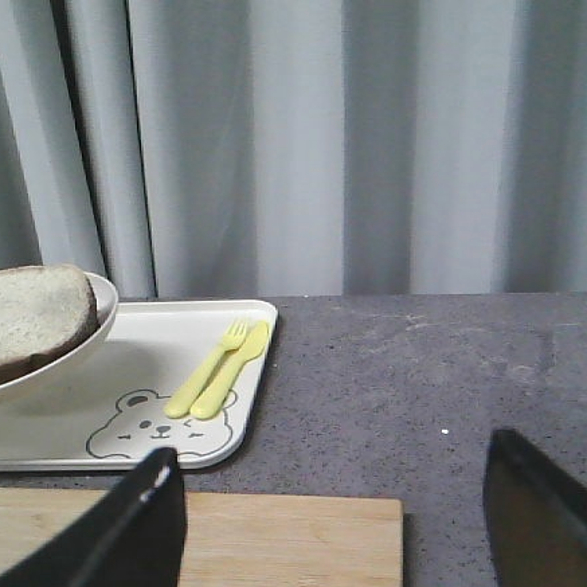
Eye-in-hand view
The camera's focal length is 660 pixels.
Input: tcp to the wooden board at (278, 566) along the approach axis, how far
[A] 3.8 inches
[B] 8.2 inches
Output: [B] 8.2 inches
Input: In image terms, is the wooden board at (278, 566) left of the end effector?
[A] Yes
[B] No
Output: [A] Yes
